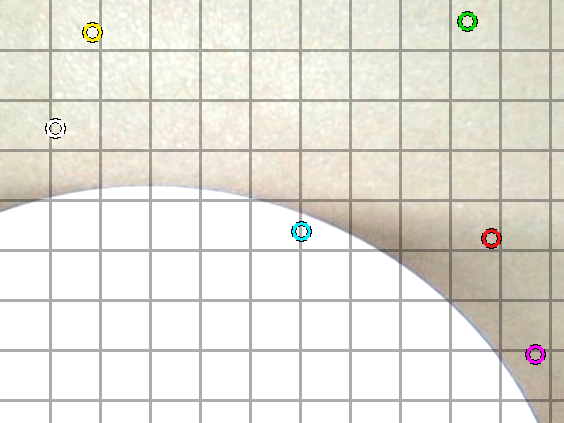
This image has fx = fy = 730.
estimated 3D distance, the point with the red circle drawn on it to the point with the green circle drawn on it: 4.9 cm
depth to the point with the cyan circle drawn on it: 15.4 cm
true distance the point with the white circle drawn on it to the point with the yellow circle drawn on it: 2.3 cm
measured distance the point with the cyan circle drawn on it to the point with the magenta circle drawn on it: 6.7 cm
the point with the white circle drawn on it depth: 16.5 cm
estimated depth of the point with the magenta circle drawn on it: 17.8 cm
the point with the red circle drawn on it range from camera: 17.5 cm
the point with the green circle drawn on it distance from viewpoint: 17.1 cm
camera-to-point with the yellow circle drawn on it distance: 16.4 cm
